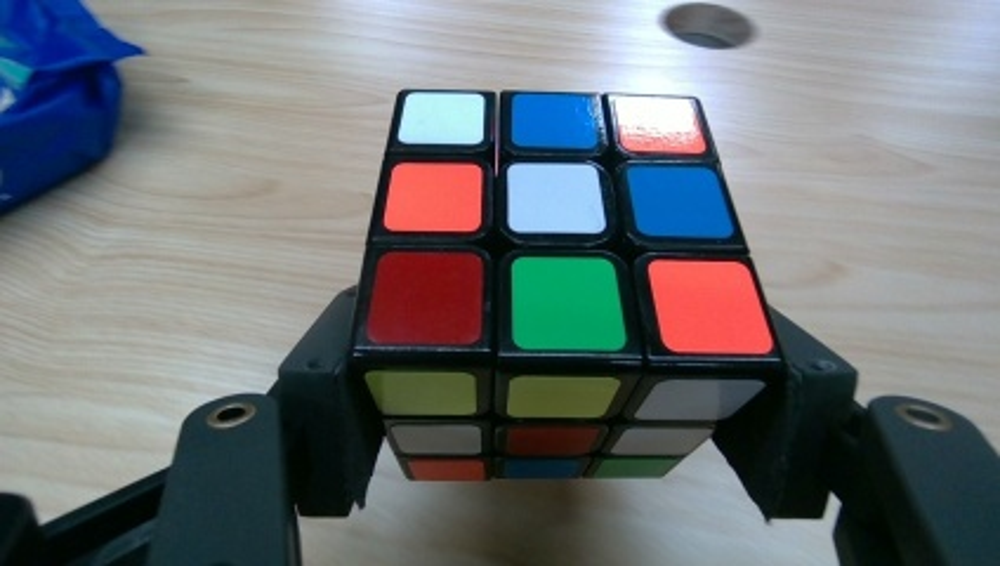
Does the scrambled multicoloured plastic puzzle cube located at 564,333 measure less than 4 centimeters from side to side? no
How far does the scrambled multicoloured plastic puzzle cube located at 564,333 lie from the point of view of this shot? 6.9 centimeters
